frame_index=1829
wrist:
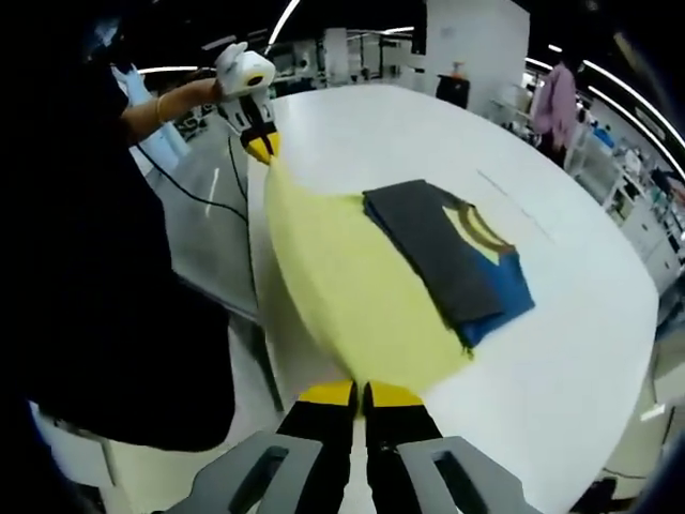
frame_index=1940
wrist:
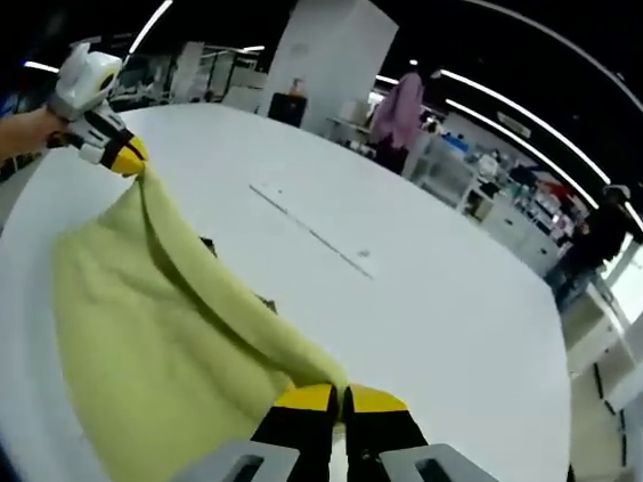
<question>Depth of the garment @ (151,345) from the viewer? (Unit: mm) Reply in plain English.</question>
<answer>From the viewpoint of this photo, the garment @ (151,345) is 134 mm away.</answer>
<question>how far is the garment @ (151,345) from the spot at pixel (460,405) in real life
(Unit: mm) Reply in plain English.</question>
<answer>Measured in 3D, the distance from the spot at pixel (460,405) to the garment @ (151,345) is 282 mm.</answer>
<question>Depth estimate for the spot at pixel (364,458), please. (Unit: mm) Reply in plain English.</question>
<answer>The distance from the camera to the spot at pixel (364,458) is 48 mm.</answer>
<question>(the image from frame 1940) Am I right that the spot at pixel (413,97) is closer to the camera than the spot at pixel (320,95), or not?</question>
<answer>Yes</answer>
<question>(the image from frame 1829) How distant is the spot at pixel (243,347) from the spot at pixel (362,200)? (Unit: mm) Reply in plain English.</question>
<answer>The segment joining the spot at pixel (362,200) and the spot at pixel (243,347) has a length of 317 mm.</answer>
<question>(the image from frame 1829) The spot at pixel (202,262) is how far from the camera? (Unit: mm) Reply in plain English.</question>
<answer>From the lens, the spot at pixel (202,262) is about 244 mm away.</answer>
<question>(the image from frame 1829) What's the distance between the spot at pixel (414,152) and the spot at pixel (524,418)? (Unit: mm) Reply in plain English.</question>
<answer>In the real scene, the spot at pixel (414,152) and the spot at pixel (524,418) are separated by 629 mm, point to point.</answer>
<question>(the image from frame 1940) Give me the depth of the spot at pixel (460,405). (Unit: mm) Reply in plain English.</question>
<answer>The camera sees the spot at pixel (460,405) at a depth of 169 mm.</answer>
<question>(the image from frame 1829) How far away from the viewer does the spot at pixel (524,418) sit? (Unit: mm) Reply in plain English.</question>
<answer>Looking through the camera, the spot at pixel (524,418) is about 182 mm away.</answer>
